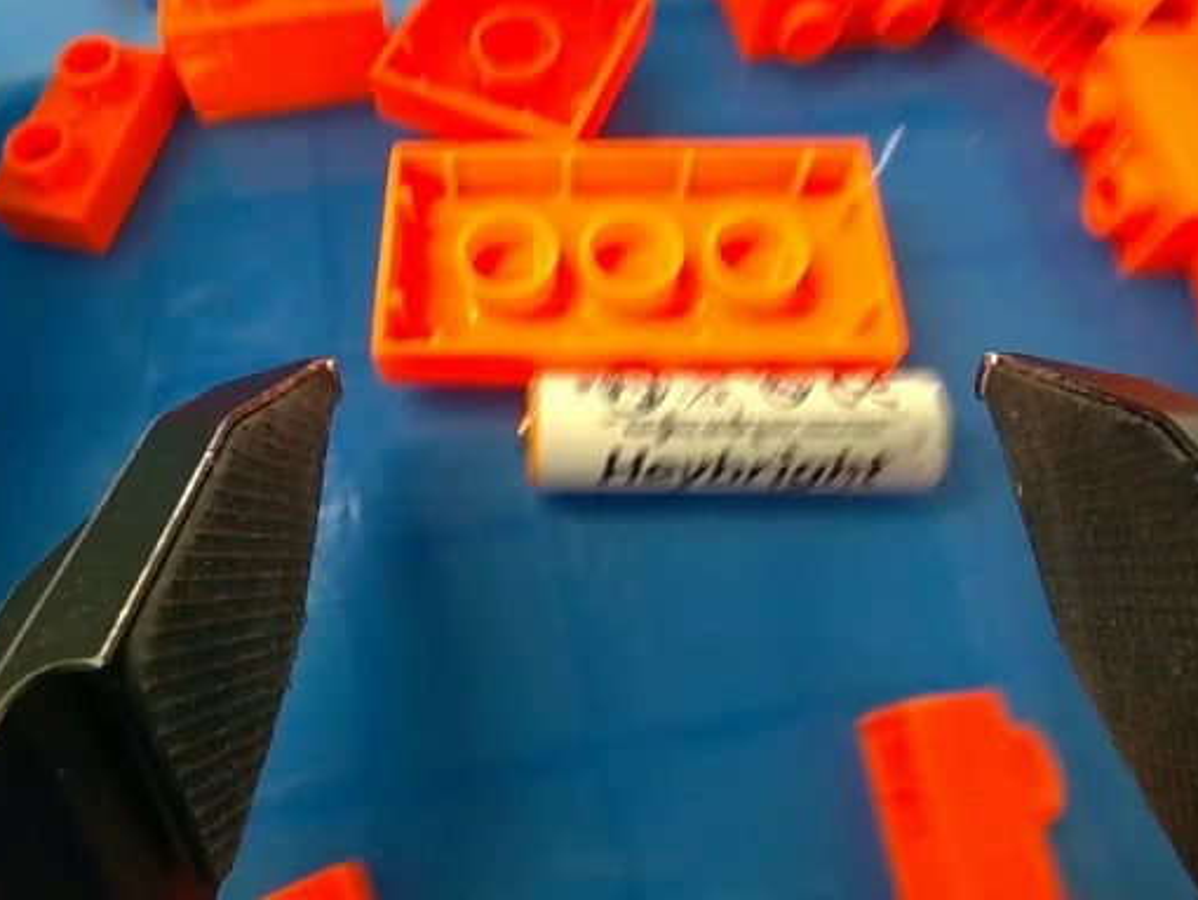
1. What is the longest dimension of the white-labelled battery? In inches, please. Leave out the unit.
2.0
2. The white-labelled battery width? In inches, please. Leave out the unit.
0.6
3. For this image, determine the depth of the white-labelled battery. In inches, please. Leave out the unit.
4.4
